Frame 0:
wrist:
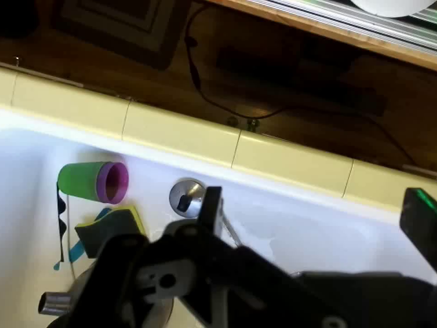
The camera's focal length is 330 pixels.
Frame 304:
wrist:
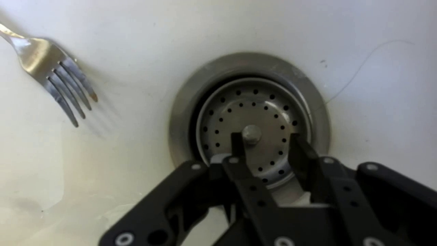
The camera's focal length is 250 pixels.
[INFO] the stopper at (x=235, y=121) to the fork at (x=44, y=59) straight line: 134 mm
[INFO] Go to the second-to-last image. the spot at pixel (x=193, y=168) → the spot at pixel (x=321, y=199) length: 186 mm
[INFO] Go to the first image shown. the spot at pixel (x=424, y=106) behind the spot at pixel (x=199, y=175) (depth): 661 mm
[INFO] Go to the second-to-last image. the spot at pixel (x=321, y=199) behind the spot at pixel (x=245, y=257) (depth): 356 mm
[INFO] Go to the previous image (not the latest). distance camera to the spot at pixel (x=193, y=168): 487 mm
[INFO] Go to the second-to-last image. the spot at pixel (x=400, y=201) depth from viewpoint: 423 mm
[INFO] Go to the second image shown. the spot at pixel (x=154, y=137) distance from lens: 171 mm
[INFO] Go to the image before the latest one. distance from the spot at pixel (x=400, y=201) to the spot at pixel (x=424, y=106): 1107 mm
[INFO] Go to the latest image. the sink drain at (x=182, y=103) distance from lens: 172 mm
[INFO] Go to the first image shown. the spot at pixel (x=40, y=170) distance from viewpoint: 686 mm
